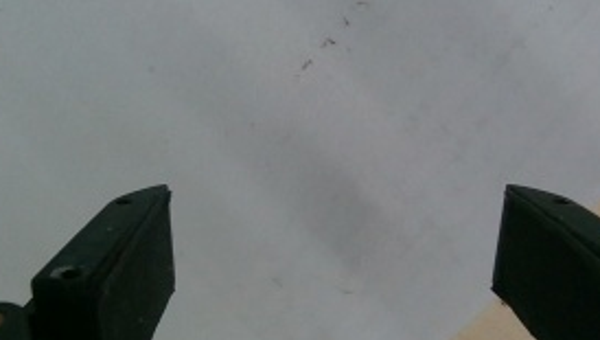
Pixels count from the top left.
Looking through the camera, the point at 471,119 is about 18.1 centimetres away.
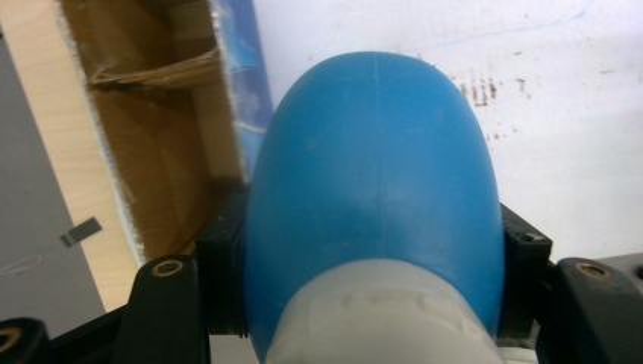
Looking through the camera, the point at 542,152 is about 40.1 centimetres away.
